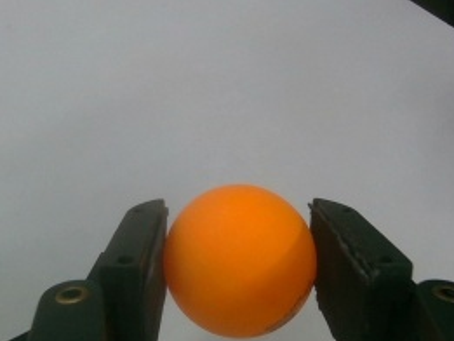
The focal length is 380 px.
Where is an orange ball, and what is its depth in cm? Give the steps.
Pixel: (239, 253)
Edges: (186, 314), (292, 208)
Size in the image = √((292 − 186)² + (314 − 208)²) = 150 px
True size ≈ 3.7 cm
Distance = focal length × true size ÷ size in the image = 380 × 3.7 ÷ 150 = 9.4 cm
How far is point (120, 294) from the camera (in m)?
0.074
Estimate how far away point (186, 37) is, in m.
0.321
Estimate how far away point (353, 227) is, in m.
0.073
